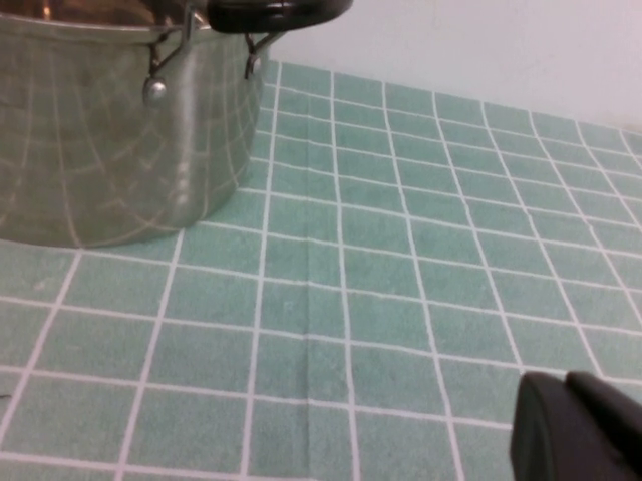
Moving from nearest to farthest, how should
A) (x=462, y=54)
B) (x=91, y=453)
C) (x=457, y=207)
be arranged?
(x=91, y=453) → (x=457, y=207) → (x=462, y=54)

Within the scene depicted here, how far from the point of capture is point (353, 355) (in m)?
0.333

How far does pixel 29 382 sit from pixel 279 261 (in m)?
0.155

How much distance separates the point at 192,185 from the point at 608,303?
0.294 meters

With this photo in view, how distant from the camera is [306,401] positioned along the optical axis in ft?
0.993

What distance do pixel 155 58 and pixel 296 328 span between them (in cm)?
15.6

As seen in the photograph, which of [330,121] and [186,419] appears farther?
[330,121]

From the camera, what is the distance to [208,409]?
286mm

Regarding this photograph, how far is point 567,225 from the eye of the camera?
19.39 inches

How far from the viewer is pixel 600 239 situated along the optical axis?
1.603 ft

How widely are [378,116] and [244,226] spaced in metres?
0.222

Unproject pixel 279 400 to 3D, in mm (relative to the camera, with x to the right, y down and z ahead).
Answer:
(-19, 72, 299)

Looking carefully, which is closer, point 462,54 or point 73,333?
point 73,333

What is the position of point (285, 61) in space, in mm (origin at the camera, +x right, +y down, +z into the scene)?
(-33, -188, 597)

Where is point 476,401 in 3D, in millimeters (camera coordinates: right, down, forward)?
(85, 80, 330)

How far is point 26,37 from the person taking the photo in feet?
0.828

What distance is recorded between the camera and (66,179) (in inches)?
12.20

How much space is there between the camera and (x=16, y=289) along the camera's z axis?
1.023ft

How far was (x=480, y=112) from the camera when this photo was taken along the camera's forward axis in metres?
0.616

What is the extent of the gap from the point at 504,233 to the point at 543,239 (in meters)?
0.033

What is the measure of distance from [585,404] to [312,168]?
379mm

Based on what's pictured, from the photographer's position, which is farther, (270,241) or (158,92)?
(270,241)

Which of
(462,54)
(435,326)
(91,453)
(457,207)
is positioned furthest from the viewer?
(462,54)
